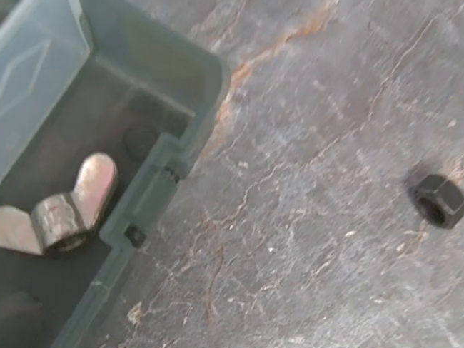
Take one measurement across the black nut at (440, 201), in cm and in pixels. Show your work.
Physical size ≈ 2.2 cm
Opposite edges: (420, 181), (459, 220)
Apparent size = √((459 - 420)² + (220 - 181)²) = 55 px
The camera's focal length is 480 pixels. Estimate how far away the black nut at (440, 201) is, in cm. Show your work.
Distance from the camera = focal length × physical size / apparent size = 480 × 2.2 / 55 = 19.2 cm
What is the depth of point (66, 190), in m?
0.199
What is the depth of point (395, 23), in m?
0.245
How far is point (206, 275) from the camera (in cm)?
20.2
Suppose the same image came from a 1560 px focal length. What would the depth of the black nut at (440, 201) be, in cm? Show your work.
Distance from the camera = focal length × physical size / apparent size = 1560 × 2.2 / 55 = 62.4 cm
